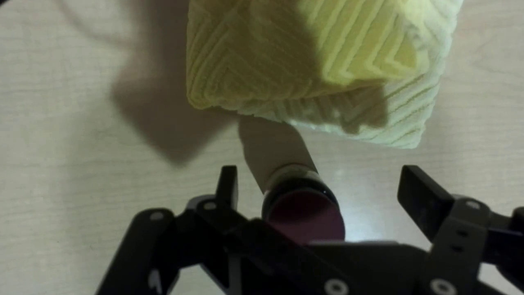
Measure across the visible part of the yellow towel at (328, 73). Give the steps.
Real span ≈ 17.5 cm
Endpoints: (186, 73), (441, 73)
Span in pixels = 441 - 186 = 255 px
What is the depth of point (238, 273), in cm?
9.8
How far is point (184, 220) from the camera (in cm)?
11.4
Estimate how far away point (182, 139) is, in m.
0.243
